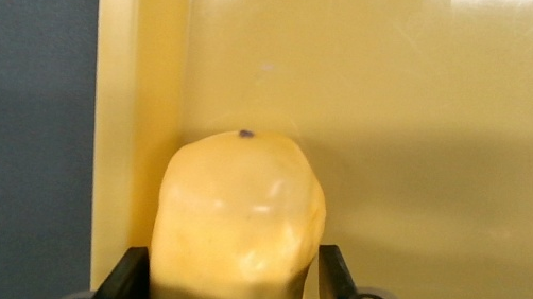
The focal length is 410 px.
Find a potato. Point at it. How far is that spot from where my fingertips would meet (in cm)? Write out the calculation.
Where the fingertips would meet: pixel (234, 281), depth ≈ 16.4 cm
Potato: pixel (237, 239), depth ≈ 12.6 cm
Ahead = object depth − fingertip depth = 12.6 − 16.4 = -3.8 cm
Right of the fingertips ≈ 0.3 cm
Down from the fingertips ≈ -2.8 cm
Straight-line distance = √(ahead² + right² + down²) = √((-3.8)² + 0.3² + (-2.8)²) = 4.7 cm
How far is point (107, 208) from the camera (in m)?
0.149
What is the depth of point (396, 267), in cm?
17.5
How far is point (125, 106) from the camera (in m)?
0.144
